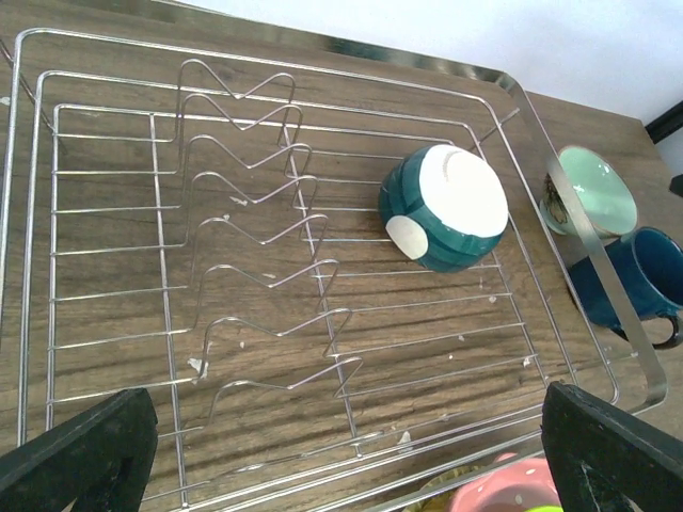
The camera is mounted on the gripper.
Question: Check: the pink scalloped plate located at (x=518, y=488) lies to the left of the end effector? (Y/N)
Answer: N

Question: Is the cream-and-teal bowl located at (x=442, y=197) still farther away than 10 cm along the line the tool tip is pointing? (Y/N)
Answer: Y

Question: how far left-right is the cream-and-teal bowl located at (x=442, y=197) relative to the hand
I need it in cm. Tell me briefly.
Answer: From here, 7.5 cm to the right.

Question: Project the fingertip-to-pink scalloped plate located at (x=518, y=488) vector onto the approach axis: how long is it in cm? Answer in a sentence.
Answer: I'd say 13.1 cm.

